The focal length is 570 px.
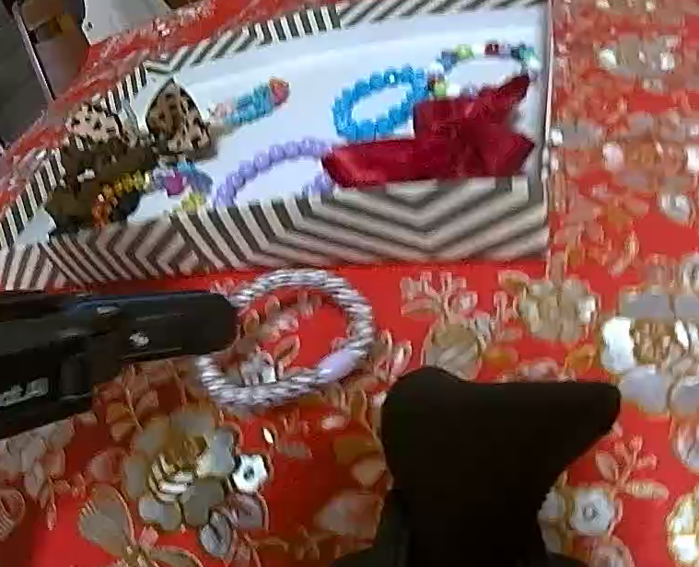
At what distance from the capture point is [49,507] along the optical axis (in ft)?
0.642

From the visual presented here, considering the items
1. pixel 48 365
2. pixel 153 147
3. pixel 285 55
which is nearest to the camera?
pixel 48 365

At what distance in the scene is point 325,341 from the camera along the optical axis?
203 mm

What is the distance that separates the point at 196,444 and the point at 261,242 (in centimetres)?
8.1

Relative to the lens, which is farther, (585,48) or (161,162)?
(161,162)

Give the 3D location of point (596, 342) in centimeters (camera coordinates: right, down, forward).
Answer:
(7.7, 1.8, 16.5)

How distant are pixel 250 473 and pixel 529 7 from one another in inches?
12.56

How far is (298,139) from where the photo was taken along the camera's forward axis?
310 mm

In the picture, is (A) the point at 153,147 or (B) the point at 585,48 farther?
(A) the point at 153,147

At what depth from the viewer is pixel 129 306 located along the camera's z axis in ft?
0.507

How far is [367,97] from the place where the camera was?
32.1 cm

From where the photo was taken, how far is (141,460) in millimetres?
195

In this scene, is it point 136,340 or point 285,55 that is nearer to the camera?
point 136,340

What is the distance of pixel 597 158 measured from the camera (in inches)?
8.94

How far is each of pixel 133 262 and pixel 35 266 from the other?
0.270 ft

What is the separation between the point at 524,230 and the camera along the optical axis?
0.185 m

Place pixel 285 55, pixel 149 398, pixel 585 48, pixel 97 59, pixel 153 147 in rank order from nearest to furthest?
pixel 149 398
pixel 585 48
pixel 153 147
pixel 285 55
pixel 97 59

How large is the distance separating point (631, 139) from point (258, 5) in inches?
19.98

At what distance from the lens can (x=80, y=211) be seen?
0.319 metres

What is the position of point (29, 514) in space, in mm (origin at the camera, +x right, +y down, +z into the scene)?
(-141, 89, 197)

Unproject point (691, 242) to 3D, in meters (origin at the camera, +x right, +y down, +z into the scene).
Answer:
(0.123, -0.019, 0.179)

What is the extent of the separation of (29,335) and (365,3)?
1.072 feet

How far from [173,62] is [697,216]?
0.405 meters
